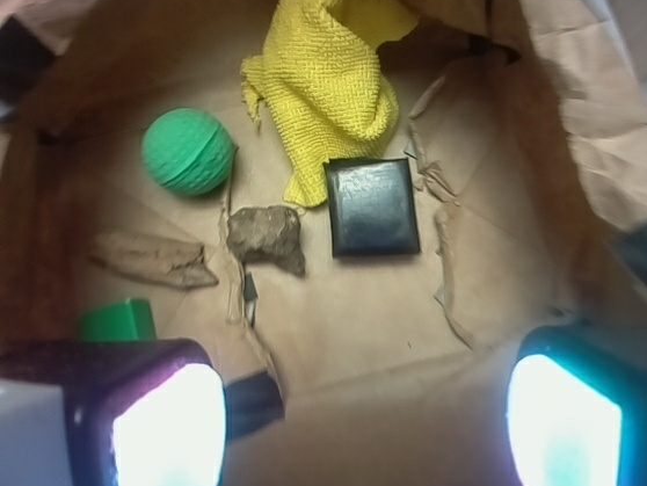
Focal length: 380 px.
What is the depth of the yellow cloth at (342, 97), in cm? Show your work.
Actual size ~ 7.2 cm
Opposite edges: (262, 51), (394, 127)
Size in the image = sqrt((394 - 262)**2 + (127 - 51)**2) = 152 px
Depth = focal length * actual size / size in the image = 380 * 7.2 / 152 = 18.0 cm
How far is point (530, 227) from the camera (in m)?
0.199
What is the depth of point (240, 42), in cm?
19.6
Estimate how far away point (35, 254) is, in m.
0.179
